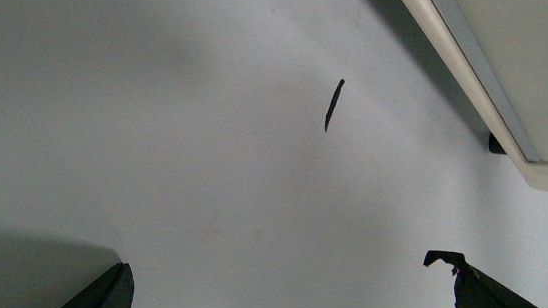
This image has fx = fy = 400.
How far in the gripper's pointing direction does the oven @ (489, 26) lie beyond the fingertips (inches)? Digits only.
3.0
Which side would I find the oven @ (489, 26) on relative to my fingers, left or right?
right
